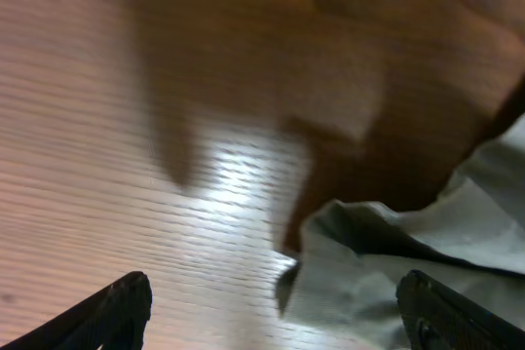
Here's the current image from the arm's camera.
Measured left/right from the fingertips, the cloth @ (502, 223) sits 9 centimeters to the right.
The cloth lies ahead of the gripper tips, along the gripper axis, by 3 centimeters.
